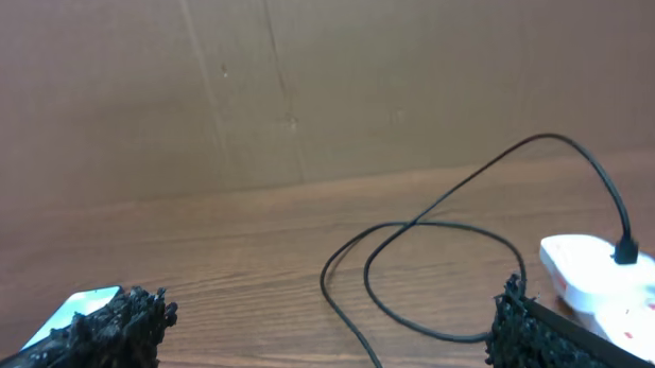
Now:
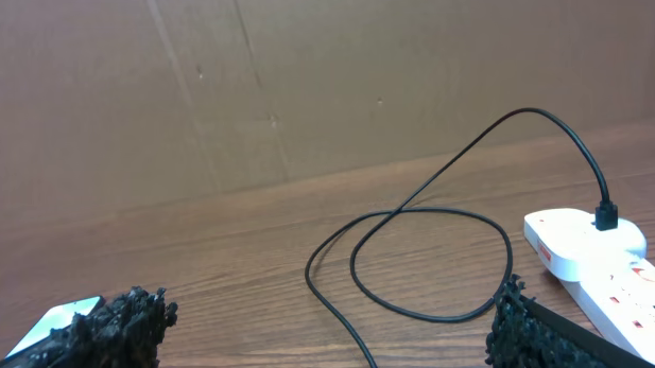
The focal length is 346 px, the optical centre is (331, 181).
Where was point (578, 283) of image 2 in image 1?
[592, 315]
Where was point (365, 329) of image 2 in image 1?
[377, 341]
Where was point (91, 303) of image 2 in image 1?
[111, 293]
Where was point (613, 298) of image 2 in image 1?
[627, 333]
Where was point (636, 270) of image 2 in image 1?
[652, 307]
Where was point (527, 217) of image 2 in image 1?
[543, 242]
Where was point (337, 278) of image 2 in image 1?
[350, 287]
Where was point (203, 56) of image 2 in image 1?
[229, 56]
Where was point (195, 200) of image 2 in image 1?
[212, 196]
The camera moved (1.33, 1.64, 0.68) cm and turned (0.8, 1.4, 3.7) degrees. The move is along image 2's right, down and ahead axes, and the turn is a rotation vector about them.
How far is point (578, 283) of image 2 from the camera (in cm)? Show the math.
Match in image 1: (592, 315)
Lens distortion: small
With the camera's turn undone = (592, 315) rotated by (-0.8, -1.4, -3.7) degrees = (588, 301)
Disparity in y = 301 - 283 = 18 px
Pixels from centre = 301 - 181 = 120 px
Depth = (focal length * move down - pixels from centre * move ahead) / disparity = (346 * 1.64 - 120 * 0.68) / 18 = (567.44 - 81.6) / 18 = 485.84 / 18 = 27.0 cm
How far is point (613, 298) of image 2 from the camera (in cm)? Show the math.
Match in image 1: (627, 333)
Lens distortion: small
With the camera's turn undone = (627, 333) rotated by (-0.8, -1.4, -3.7) degrees = (623, 317)
Disparity in y = 317 - 298 = 19 px
Pixels from centre = 317 - 181 = 136 px
Depth = (focal length * move down - pixels from centre * move ahead) / disparity = (346 * 1.64 - 136 * 0.68) / 19 = (567.44 - 92.48) / 19 = 474.96 / 19 = 25.0 cm
